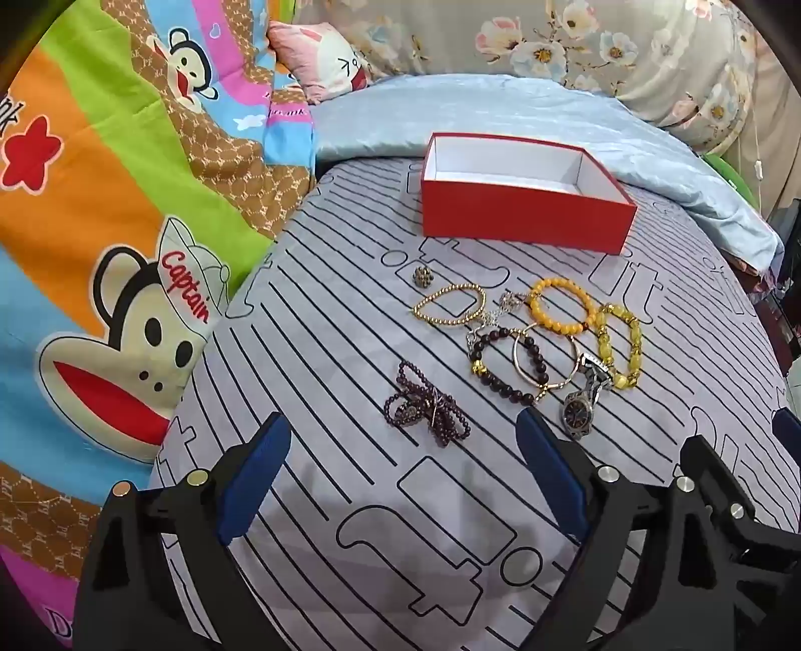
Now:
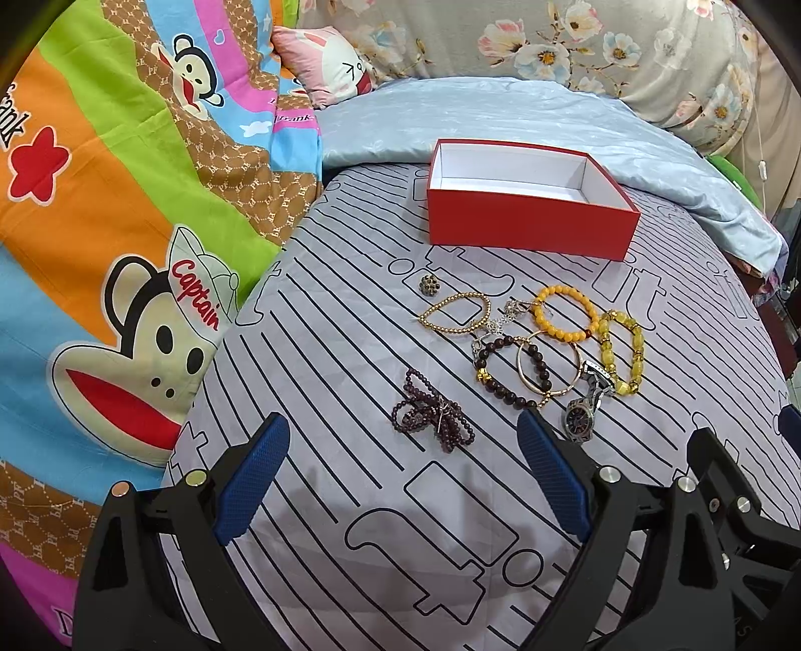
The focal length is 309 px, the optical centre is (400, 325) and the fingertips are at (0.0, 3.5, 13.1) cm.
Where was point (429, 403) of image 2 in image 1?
[422, 396]
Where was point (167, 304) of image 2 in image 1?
[156, 295]
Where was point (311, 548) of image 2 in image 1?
[301, 547]
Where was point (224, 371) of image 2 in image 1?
[213, 364]
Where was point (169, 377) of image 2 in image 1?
[158, 370]
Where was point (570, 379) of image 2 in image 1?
[568, 372]
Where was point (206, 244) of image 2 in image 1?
[196, 236]
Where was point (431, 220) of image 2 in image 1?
[425, 212]
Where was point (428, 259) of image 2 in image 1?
[421, 251]
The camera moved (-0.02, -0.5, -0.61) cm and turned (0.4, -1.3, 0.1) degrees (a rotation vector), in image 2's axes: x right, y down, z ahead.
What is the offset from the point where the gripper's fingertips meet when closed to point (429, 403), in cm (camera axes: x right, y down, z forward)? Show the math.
Same point in image 1: (422, 396)
Lens distortion: small
Without the rotation = (422, 396) rotated by (-0.4, 1.3, -0.1) degrees = (429, 398)
Parallax in y = 398 − 403 = -5 px, too small to triangulate
Estimated depth ≈ 21.0 cm
Right of the camera ≈ 2.0 cm
Down from the camera ≈ 5.5 cm
Offset = (right, down, depth) − fingertips = (2.0, 5.5, 21.0) − (0.0, 3.5, 13.1) = (2.0, 2.0, 7.9) cm
Between the fingers? no
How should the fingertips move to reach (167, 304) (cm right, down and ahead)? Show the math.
Same point in image 1: (156, 295)
Lens distortion: too large to triangulate
Estimated depth ≈ 22.1 cm
Right of the camera ≈ -21.2 cm
Down from the camera ≈ -1.9 cm
Offset = (right, down, depth) − fingertips = (-21.2, -1.9, 22.1) − (0.0, 3.5, 13.1) = (-21.2, -5.4, 9.0) cm
Between the fingers? no
